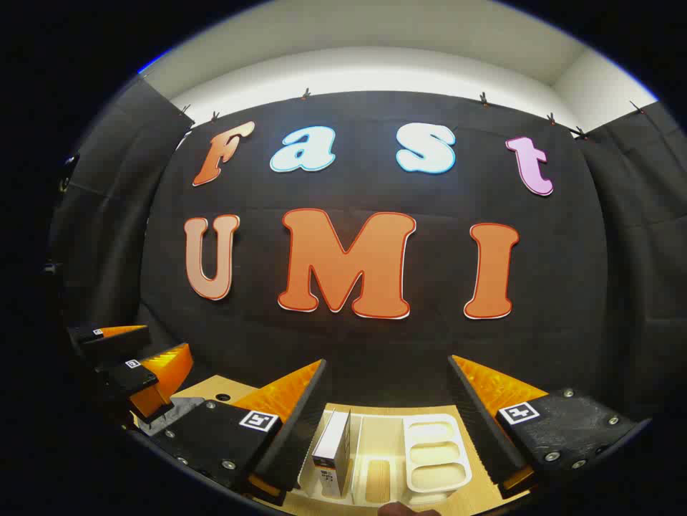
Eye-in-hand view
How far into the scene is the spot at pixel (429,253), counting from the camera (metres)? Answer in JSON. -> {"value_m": 0.552}
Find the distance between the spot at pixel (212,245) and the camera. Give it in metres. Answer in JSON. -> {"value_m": 0.695}
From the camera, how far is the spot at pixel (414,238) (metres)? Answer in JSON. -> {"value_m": 0.560}
